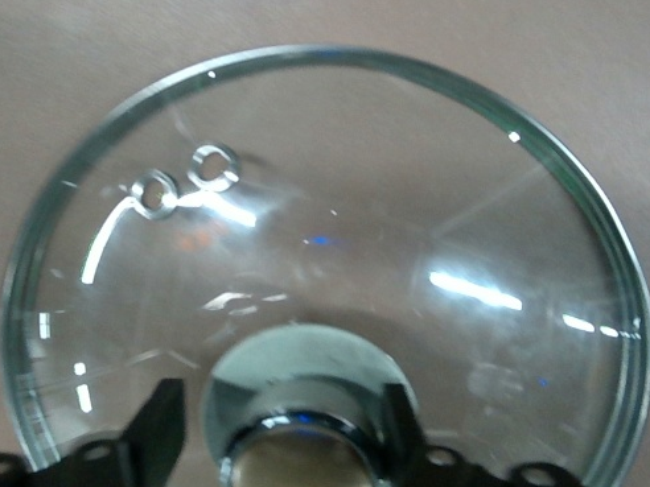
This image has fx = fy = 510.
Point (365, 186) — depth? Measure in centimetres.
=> 17.9 centimetres
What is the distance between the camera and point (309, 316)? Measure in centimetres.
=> 19.1 centimetres
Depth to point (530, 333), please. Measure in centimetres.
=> 19.1 centimetres
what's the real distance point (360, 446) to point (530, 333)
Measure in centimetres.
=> 8.9 centimetres
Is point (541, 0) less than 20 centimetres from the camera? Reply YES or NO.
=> YES
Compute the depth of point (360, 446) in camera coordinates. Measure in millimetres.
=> 136 millimetres
